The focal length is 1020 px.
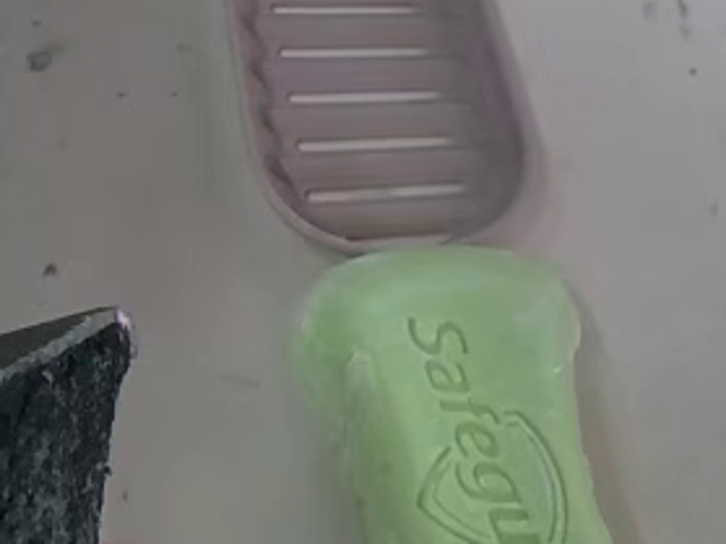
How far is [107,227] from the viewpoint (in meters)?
0.19

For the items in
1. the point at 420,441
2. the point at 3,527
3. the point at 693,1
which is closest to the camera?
the point at 3,527

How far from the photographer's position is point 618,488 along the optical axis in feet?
0.58

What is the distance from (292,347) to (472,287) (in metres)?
0.03

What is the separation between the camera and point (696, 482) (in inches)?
7.12

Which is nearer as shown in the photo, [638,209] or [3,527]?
[3,527]

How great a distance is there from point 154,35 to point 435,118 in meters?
0.06

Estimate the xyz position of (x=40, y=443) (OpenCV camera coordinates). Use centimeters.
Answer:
(-2.5, 1.3, 7.9)

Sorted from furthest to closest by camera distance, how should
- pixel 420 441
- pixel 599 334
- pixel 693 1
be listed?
pixel 693 1, pixel 599 334, pixel 420 441

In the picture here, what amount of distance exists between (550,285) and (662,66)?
91 mm

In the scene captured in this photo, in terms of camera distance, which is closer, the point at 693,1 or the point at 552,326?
the point at 552,326

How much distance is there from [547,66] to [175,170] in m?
0.09

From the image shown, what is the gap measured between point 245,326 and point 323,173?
0.04m

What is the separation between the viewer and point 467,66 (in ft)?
0.73

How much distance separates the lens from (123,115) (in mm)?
201

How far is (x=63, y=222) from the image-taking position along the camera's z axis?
187mm

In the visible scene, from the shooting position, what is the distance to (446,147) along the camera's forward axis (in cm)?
21.1

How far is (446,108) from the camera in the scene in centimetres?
21.7

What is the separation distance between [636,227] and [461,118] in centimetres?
4.3

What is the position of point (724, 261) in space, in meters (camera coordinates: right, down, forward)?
(0.076, -0.002, 0.212)

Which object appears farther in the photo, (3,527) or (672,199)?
(672,199)

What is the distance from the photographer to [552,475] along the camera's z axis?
0.15 m

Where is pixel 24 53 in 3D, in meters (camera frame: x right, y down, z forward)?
(-0.068, -0.044, 0.204)
